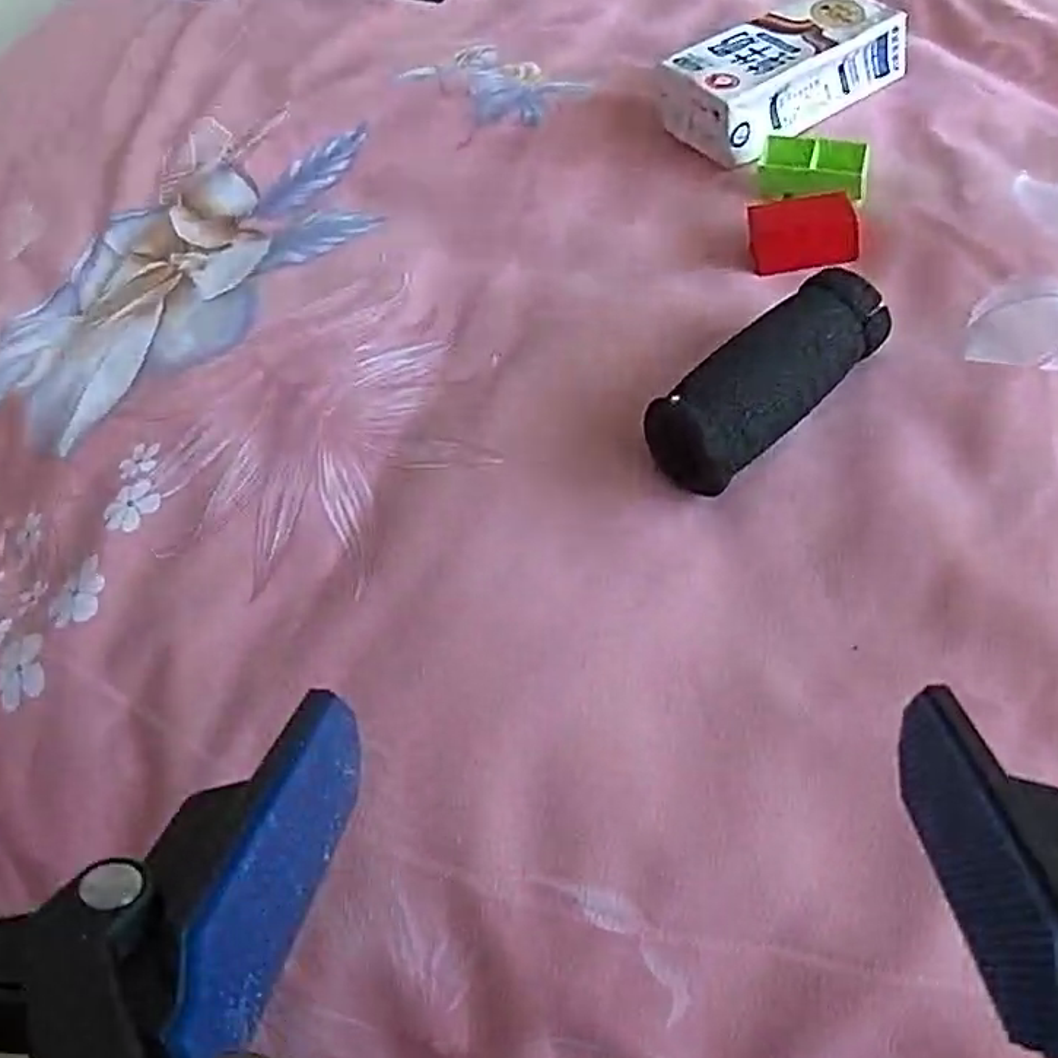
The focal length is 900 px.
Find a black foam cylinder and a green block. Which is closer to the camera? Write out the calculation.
Black foam cylinder: at (777, 371), depth ≈ 26.1 cm
Green block: at (800, 167), depth ≈ 35.7 cm
Comparison: 26.1 < 35.7
Closer to the camera: black foam cylinder
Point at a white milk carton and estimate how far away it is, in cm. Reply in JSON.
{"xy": [793, 67], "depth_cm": 35.5}
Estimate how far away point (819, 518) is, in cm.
25.7
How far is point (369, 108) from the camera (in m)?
0.463
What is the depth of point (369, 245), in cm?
38.1
